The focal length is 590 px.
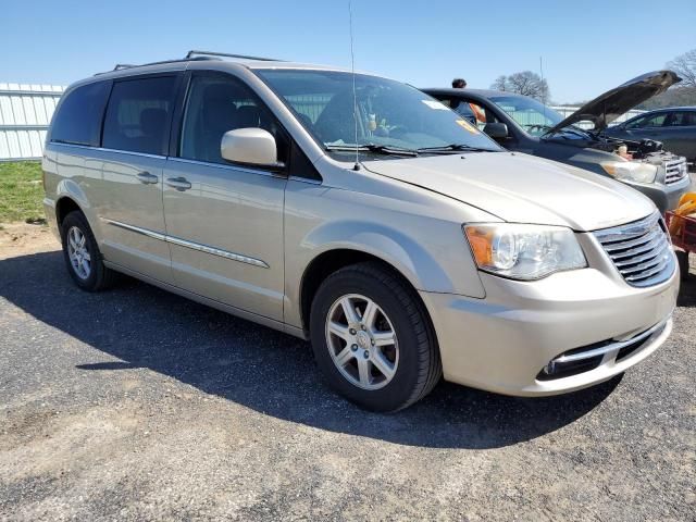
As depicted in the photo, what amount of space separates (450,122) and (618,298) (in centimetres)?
193

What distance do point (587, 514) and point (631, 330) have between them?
2.90ft

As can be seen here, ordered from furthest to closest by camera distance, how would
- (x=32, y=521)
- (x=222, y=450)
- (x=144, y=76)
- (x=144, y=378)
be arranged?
(x=144, y=76) > (x=144, y=378) > (x=222, y=450) > (x=32, y=521)

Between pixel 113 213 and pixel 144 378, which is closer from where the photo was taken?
pixel 144 378

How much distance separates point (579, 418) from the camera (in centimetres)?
297

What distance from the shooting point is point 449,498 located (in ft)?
7.78

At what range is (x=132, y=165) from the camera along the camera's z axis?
4.21 metres

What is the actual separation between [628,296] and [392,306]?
1.06 metres

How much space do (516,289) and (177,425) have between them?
5.80 ft

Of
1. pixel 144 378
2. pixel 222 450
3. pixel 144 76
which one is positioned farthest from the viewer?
pixel 144 76

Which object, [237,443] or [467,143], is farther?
[467,143]

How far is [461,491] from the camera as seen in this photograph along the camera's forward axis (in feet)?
7.93

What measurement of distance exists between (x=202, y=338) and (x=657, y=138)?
14.0 meters

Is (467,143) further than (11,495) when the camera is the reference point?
Yes

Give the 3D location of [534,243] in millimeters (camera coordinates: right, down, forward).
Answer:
(811, -78, 2557)

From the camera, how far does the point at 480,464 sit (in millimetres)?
2604

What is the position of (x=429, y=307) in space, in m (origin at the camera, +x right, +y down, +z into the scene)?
(0.37, 0.21, 2.67)

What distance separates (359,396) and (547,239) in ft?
4.05

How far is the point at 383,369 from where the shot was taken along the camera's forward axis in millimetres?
2938

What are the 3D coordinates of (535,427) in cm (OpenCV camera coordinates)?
(93, 82, 290)

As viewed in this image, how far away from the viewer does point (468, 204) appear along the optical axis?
8.71 feet

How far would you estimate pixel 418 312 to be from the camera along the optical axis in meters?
2.73

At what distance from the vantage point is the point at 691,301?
477cm
